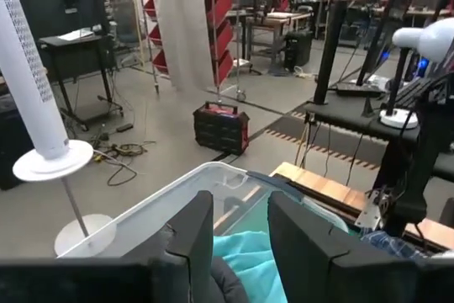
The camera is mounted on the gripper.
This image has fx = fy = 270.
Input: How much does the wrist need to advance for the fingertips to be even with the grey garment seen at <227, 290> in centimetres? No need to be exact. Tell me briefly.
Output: 23 centimeters forward.
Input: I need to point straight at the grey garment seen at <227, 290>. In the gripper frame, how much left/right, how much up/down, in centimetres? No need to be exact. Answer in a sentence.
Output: It's 1 centimeter right and 29 centimeters down in the gripper's frame.
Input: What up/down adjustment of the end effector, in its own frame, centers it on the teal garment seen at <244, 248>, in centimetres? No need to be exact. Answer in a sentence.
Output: Move 29 centimeters down.
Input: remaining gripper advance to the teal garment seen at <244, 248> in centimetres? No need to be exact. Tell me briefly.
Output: Around 32 centimeters forward.
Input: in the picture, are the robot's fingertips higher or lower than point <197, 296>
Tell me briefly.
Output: The robot's fingertips are higher in the picture.
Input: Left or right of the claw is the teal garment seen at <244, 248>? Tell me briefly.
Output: The teal garment seen at <244, 248>? right.
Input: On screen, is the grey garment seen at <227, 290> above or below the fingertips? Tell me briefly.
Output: In the image, the grey garment seen at <227, 290> is below the fingertips.
